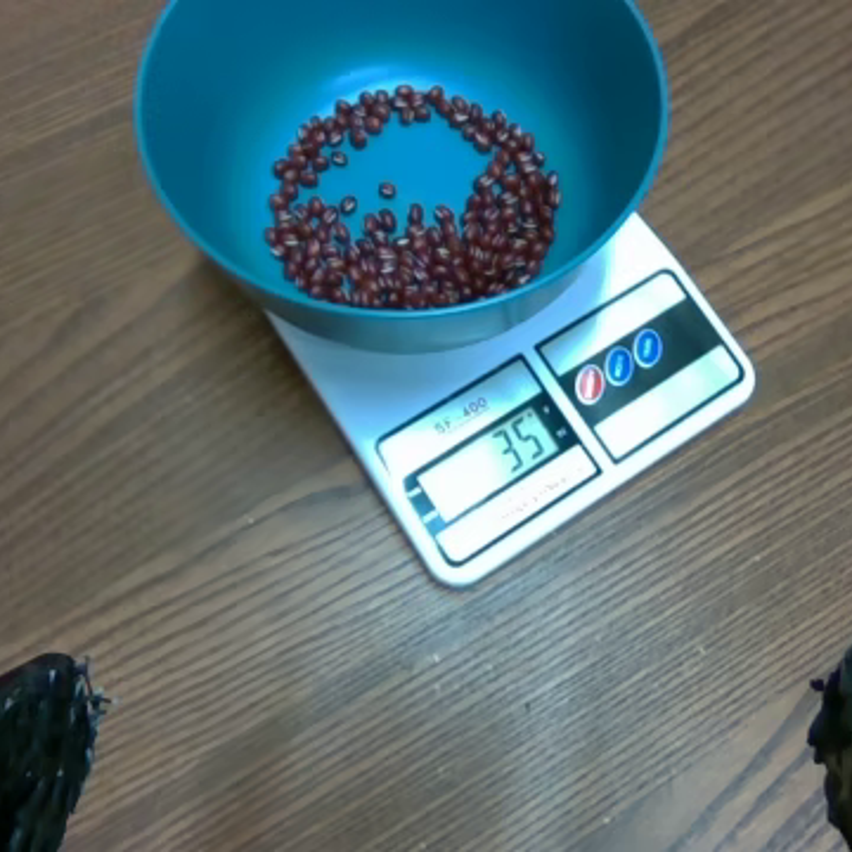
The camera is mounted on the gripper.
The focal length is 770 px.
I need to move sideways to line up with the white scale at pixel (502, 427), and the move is 14 mm right.
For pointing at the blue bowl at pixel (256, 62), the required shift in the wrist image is up.
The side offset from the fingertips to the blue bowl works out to 78 mm left.
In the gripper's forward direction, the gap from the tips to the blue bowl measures 243 mm.
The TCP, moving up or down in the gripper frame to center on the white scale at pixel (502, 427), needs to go 56 mm down.
